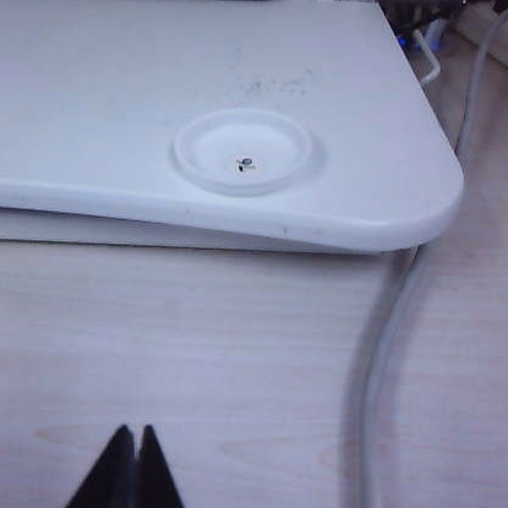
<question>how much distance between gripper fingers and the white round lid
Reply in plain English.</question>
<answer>About 0.206 metres from the white round lid.</answer>
